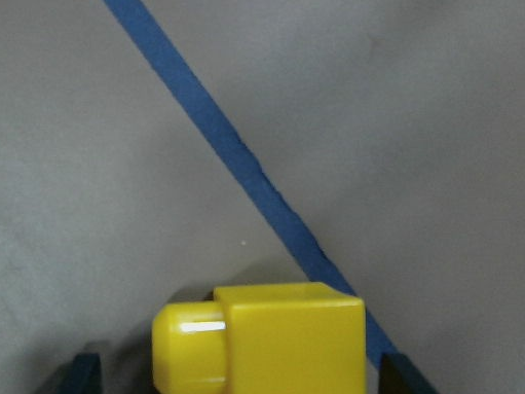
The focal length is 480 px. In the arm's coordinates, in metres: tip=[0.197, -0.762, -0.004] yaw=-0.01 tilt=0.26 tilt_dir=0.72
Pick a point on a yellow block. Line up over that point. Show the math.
Yellow block: at (273, 351)
Spot straight below the gripper: (244, 362)
Offset right in the image ~ 0.000 m
Offset up in the image ~ 0.013 m
Image right, in the arm's axes = (cos(yaw), sin(yaw)) = (cos(-0.01), sin(-0.01)) = (1.000, -0.010)
Image up, in the arm's axes = (-sin(yaw), cos(yaw)) = (0.010, 1.000)
Move = offset right * image right + offset up * image up = 0.000 * (1.000, -0.010) + 0.013 * (0.010, 1.000) = (0.000, 0.013) m
Target = tip + move = (0.197, -0.762) + (0.000, 0.013) = (0.197, -0.749) m
Length of the move = sqrt(0.000**2 + 0.013**2) = 0.013 m
Lined up to begin with (within 0.02 m)? 0.013 < 0.02, so yes
